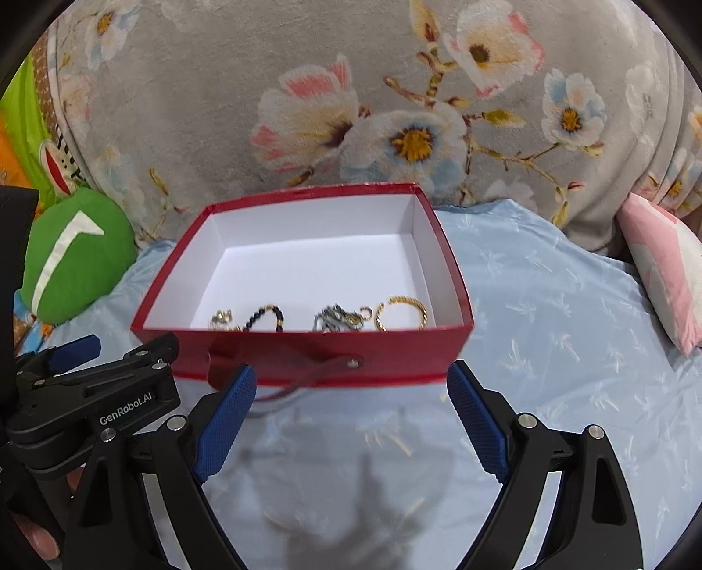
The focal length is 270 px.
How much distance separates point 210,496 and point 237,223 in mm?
377

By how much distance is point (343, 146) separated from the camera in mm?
391

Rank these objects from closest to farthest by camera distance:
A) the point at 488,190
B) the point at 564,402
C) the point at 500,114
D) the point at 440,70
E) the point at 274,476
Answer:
the point at 274,476
the point at 564,402
the point at 440,70
the point at 500,114
the point at 488,190

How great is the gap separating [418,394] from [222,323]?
250mm

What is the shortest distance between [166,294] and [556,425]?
460 mm

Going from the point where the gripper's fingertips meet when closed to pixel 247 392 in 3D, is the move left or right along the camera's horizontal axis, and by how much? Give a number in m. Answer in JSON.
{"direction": "left", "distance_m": 0.045}

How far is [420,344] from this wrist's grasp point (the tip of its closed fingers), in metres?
0.096

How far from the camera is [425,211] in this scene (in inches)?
13.00

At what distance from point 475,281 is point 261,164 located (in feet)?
1.279

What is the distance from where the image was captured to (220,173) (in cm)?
41.2

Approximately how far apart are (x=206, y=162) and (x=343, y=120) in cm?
24.9

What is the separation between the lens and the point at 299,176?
0.430 meters

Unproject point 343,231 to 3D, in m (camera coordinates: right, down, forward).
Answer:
(-0.014, -0.098, 0.416)

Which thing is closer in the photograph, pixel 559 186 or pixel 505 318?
pixel 505 318

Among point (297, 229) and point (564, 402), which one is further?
point (297, 229)

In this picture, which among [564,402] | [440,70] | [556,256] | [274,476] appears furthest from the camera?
[556,256]

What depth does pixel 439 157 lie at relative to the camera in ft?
1.300

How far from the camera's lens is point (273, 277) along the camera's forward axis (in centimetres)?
37.4

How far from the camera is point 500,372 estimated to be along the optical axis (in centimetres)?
25.7

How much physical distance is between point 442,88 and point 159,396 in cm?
45.9

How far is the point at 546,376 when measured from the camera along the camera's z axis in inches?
9.55

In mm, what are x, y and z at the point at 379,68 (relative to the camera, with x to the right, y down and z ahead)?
(38, -321, 285)

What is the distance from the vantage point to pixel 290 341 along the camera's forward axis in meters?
0.206

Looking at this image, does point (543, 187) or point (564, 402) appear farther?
point (543, 187)

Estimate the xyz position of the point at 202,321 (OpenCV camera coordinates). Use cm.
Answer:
(-20.3, 3.6, 32.7)

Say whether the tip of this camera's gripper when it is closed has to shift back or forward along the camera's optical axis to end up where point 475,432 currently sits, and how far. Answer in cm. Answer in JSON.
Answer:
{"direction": "back", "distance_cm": 4.9}

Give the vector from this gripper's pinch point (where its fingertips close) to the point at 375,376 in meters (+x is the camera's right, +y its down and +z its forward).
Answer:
(0.021, 0.041, 0.121)
